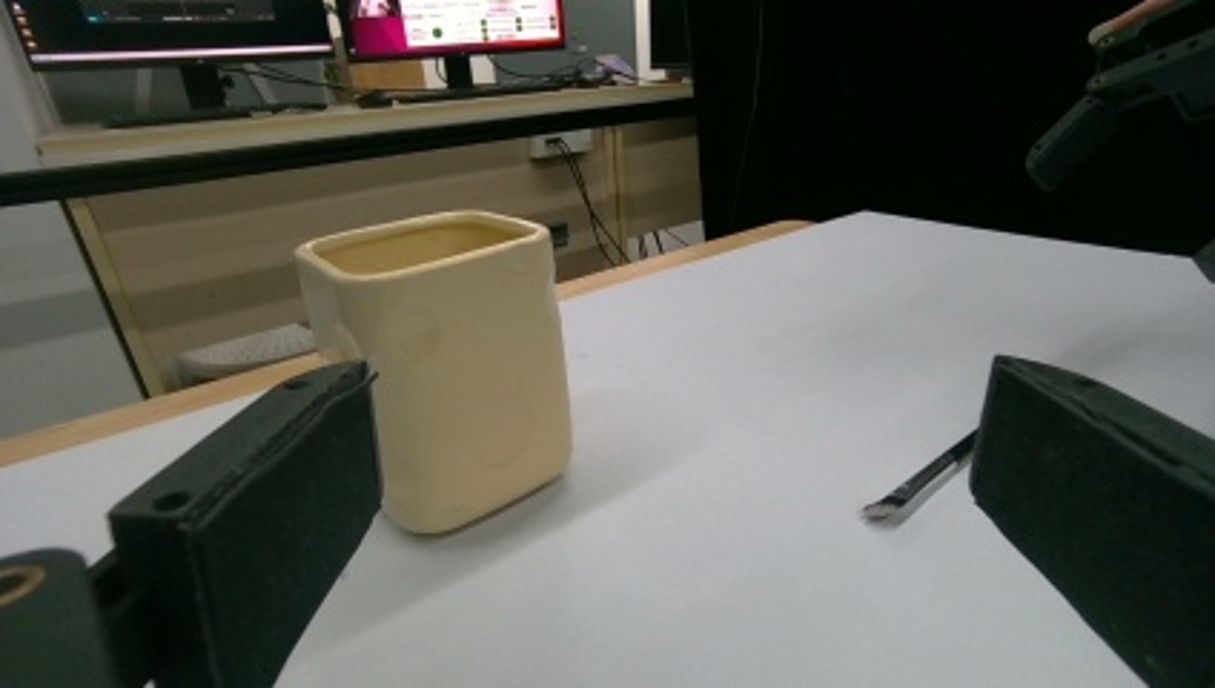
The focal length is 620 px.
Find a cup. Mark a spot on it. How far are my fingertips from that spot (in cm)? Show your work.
Where the fingertips would meet: at (661, 385), depth: about 11.4 cm
Cup: at (428, 288), depth: about 20.7 cm
Ahead = object depth - fingertip depth = 20.7 - 11.4 = 9.3 cm
Right of the fingertips: about -7.0 cm
Down from the fingertips: about -2.6 cm
Total distance = sqrt(ahead^2 + right^2 + down^2) = sqrt(9.3^2 + (-7.0)^2 + (-2.6)^2) = 11.9 cm
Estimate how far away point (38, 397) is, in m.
1.127
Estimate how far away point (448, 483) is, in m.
0.235
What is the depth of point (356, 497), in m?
0.085
